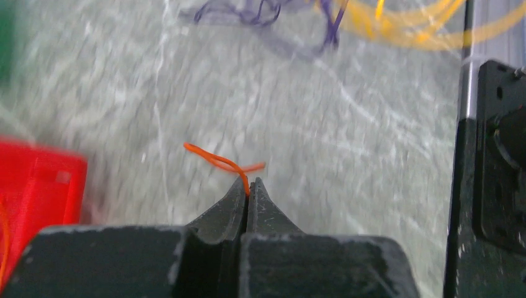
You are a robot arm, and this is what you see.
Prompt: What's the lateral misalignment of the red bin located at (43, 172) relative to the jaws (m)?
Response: left: 0.117

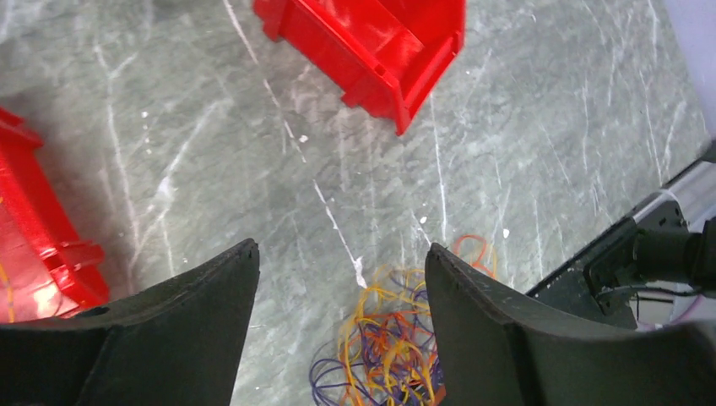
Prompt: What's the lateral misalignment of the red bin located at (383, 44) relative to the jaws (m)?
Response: right: 0.030

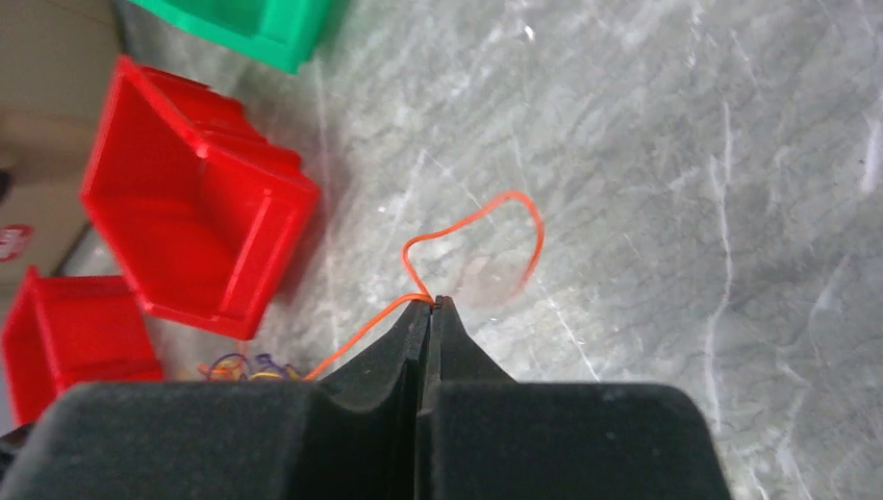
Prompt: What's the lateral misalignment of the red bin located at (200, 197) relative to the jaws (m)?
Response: left: 0.212

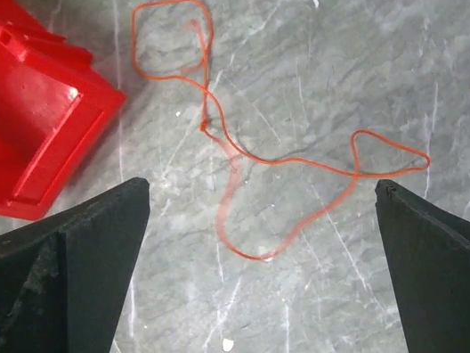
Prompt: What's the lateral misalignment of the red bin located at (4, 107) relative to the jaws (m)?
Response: left: 0.219

